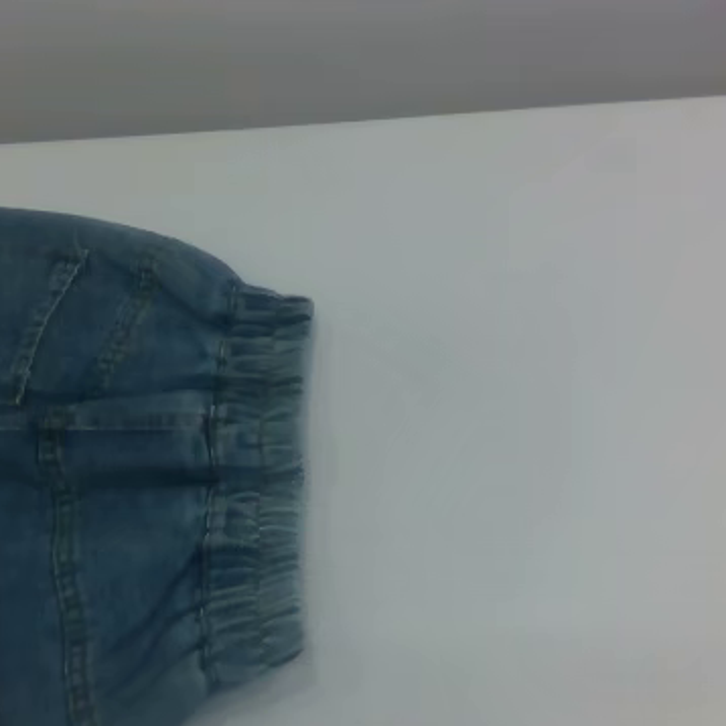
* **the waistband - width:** 3.7 cm
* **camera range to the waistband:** 53.6 cm
